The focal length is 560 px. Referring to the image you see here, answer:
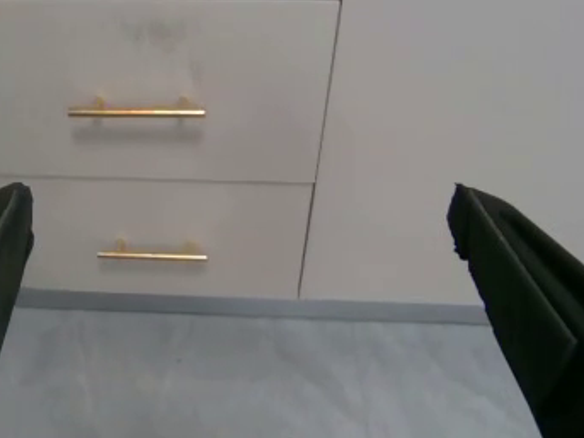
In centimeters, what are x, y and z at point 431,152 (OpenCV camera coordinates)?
(15.5, -7.6, 66.6)

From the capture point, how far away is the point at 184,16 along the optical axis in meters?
0.528

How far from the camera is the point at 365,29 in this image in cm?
55.7

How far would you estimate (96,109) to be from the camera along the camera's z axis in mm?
570

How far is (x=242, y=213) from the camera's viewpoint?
707 mm

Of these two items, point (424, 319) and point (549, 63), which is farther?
point (424, 319)

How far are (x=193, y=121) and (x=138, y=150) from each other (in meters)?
0.077

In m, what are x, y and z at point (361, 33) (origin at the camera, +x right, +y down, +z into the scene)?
(0.065, -0.182, 0.559)

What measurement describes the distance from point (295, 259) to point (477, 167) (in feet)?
0.835

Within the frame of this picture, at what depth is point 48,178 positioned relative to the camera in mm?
648

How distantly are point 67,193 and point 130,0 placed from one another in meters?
0.267

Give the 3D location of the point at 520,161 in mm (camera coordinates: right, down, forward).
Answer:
(258, -67, 687)

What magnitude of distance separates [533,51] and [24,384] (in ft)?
2.551

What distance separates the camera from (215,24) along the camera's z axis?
1.764ft

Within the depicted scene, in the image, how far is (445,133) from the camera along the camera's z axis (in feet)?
2.136

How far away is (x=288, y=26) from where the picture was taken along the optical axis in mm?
547

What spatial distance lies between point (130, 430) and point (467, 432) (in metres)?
0.459

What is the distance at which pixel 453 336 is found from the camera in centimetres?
89.8

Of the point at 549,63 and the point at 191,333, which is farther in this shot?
the point at 191,333

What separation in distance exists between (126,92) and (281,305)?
1.434 feet
